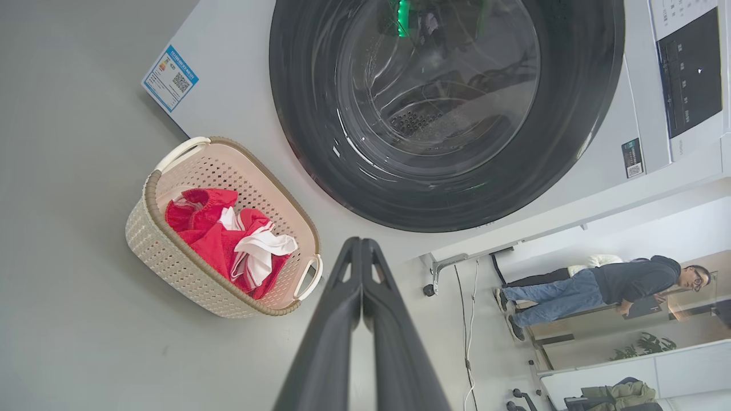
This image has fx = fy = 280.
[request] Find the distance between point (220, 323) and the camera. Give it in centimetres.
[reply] 48.6 cm.
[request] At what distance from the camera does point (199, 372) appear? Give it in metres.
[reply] 0.428 m.
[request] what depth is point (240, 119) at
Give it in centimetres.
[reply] 47.5 cm.
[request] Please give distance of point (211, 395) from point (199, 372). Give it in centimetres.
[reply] 4.1 cm.
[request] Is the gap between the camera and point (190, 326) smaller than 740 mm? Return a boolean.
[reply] True
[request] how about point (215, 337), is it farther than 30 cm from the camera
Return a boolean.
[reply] True
